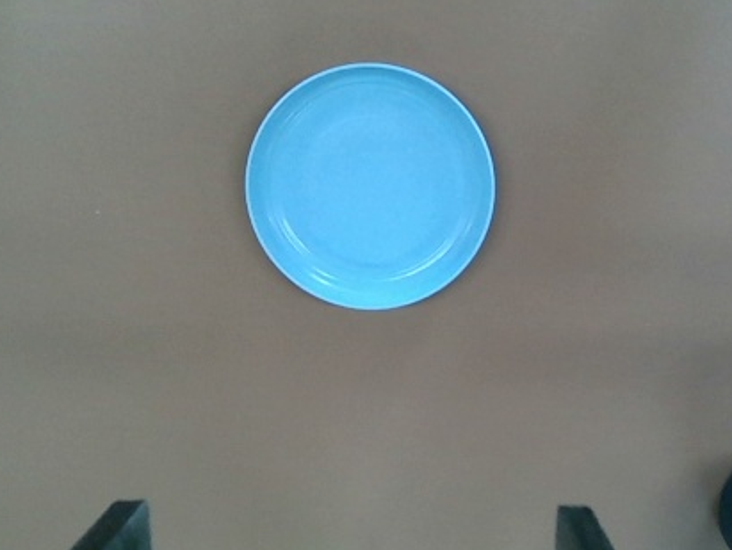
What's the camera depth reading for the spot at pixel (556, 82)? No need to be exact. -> around 21 inches
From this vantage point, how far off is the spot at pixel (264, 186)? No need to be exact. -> around 22 inches
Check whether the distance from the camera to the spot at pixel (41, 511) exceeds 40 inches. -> no
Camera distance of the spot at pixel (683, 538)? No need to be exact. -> around 25 inches
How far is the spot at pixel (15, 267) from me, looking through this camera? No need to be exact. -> around 24 inches
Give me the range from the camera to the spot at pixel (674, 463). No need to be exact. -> around 25 inches
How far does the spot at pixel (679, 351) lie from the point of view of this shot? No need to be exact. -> around 23 inches
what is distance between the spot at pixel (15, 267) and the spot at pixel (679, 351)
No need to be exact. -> around 23 inches
